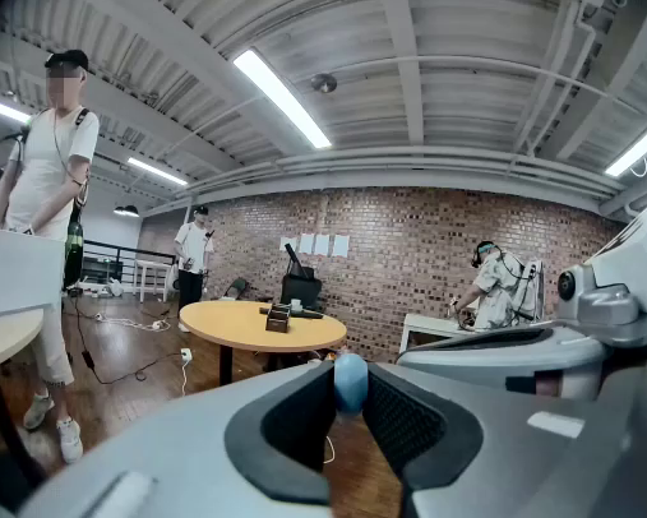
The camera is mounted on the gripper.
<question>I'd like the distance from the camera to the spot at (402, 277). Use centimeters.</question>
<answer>220.5</answer>
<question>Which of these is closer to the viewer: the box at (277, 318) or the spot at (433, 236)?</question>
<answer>box at (277, 318)</answer>
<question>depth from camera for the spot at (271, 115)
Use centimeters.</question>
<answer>213.3</answer>
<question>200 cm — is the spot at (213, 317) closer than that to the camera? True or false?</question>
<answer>true</answer>
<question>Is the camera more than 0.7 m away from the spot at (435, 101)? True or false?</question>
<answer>true</answer>
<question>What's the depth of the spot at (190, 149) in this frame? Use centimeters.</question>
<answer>269.5</answer>
